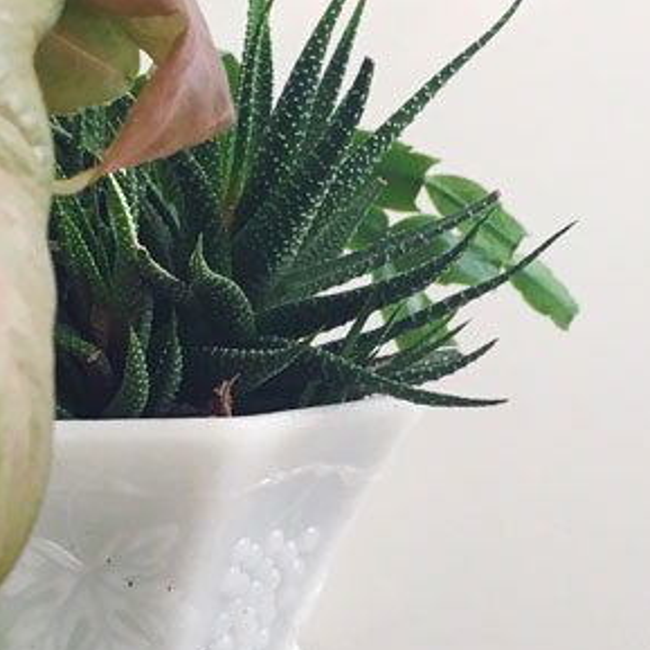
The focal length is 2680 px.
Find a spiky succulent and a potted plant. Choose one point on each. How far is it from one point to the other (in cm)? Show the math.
Spiky succulent: pixel (280, 248), depth ~ 57.3 cm
Potted plant: pixel (183, 507), depth ~ 55.3 cm
Gap in the image plane ~ 5.8 cm
Depth gap = 57.3 - 55.3 = 2.0 cm
Distance = sqrt(gap in the image plane**2 + depth gap**2) = sqrt(5.8**2 + 2.0**2) = 6.1 cm
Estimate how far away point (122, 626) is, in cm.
56.9
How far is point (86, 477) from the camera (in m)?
0.548
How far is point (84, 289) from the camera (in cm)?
57.4
